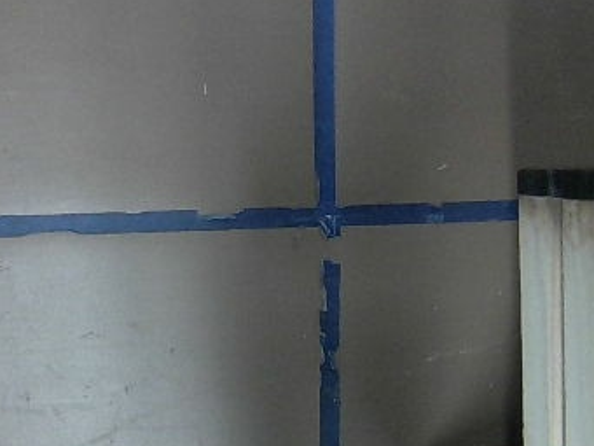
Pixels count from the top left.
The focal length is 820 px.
Depth estimate for the spot at pixel (406,324), please. Report lengths in centimeters. Number only.
41.0

depth of the spot at pixel (455,441)
Report lengths in centimeters. Number only.
42.0

What's the depth of the spot at pixel (82,86) in this frame? Report lengths in centimeters. Number only.
38.2

What's the camera's distance to the spot at pixel (493,361)? Report lengths in centimeters. Number only.
41.6

How far would I have to move to get from the spot at pixel (493,361) to the spot at pixel (23,439) in a straight line? Report lengths in centimeters. Number only.
24.1

distance camera the spot at pixel (145,334)
Report lengths in centimeters. Number only.
39.8

